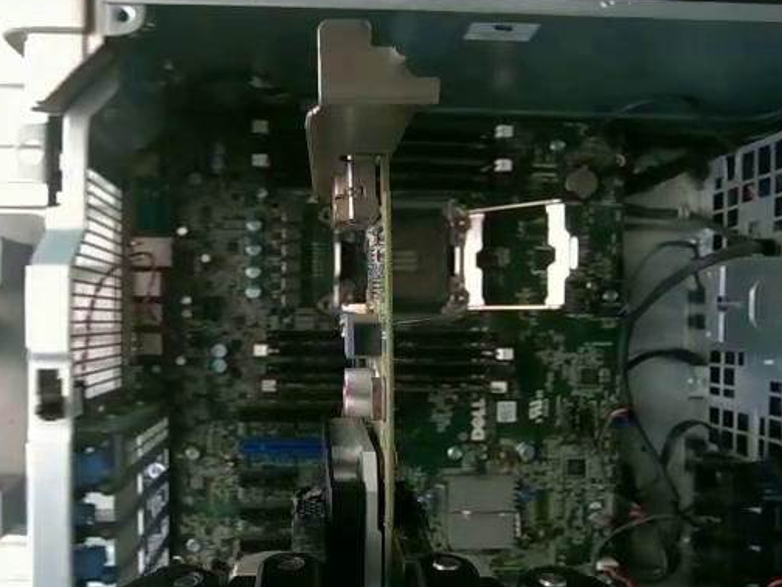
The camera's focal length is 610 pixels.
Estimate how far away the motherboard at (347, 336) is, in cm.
38.0
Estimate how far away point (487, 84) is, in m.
0.337
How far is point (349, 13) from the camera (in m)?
0.241
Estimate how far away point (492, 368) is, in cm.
38.2
